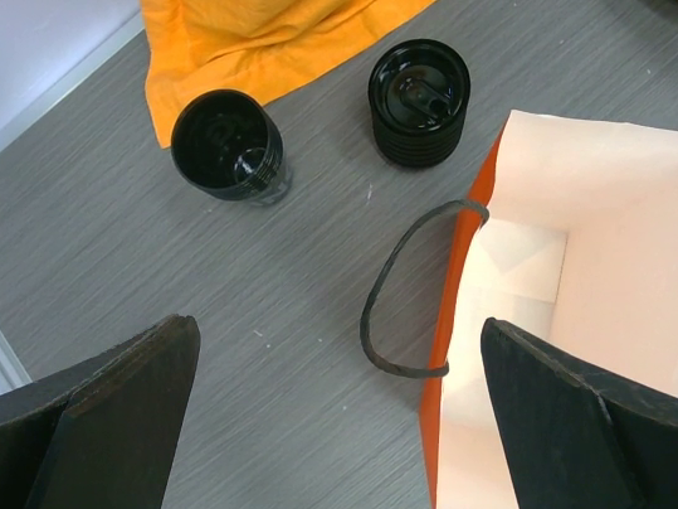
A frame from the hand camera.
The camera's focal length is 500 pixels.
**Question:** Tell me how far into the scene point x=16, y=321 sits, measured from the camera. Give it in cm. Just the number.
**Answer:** 57.1

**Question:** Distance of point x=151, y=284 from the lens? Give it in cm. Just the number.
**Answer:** 55.1

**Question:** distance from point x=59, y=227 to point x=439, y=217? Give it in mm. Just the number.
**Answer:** 433

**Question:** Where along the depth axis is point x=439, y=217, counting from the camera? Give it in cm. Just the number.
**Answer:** 51.0

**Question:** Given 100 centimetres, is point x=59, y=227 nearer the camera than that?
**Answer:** yes

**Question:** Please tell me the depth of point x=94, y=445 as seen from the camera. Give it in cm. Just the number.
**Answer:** 8.8

